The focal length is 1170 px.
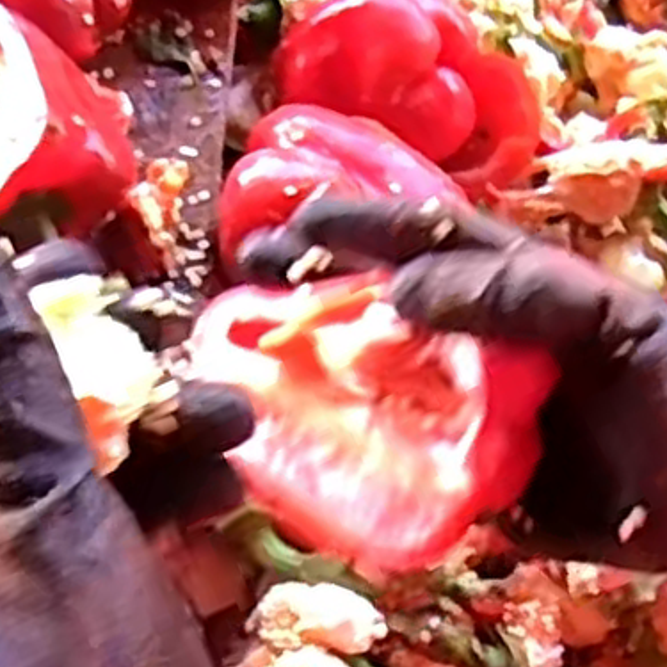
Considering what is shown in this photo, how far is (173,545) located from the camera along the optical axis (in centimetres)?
48.5

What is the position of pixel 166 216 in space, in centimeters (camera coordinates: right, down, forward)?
(-6.7, -4.7, 46.6)

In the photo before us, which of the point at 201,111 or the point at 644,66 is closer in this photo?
the point at 201,111

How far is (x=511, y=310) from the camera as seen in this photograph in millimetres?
322

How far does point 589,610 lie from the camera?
18.73 inches

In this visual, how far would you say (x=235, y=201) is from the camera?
18.21 inches

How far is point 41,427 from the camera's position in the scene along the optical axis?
0.887 ft

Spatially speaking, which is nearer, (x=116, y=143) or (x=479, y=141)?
(x=116, y=143)

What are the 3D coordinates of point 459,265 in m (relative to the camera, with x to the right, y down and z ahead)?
(0.036, -0.019, 0.329)

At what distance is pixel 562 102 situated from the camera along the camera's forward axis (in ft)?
2.000

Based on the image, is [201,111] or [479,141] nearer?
[201,111]

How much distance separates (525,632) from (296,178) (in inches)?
7.66

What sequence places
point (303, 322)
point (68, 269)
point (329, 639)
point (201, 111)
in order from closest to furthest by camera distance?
point (68, 269) < point (303, 322) < point (329, 639) < point (201, 111)

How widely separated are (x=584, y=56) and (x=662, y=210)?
0.106m

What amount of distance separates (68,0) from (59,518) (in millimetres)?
289

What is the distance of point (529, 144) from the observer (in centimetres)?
54.5

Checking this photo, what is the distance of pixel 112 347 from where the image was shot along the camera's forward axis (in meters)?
0.314

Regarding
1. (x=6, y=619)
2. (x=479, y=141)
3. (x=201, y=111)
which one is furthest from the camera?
(x=479, y=141)

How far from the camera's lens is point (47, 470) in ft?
0.884

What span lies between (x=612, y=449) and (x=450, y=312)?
0.062 m

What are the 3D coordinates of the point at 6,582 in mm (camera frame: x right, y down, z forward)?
(-72, 54, 264)

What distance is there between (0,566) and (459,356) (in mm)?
143

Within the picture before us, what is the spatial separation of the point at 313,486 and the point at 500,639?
0.145 metres
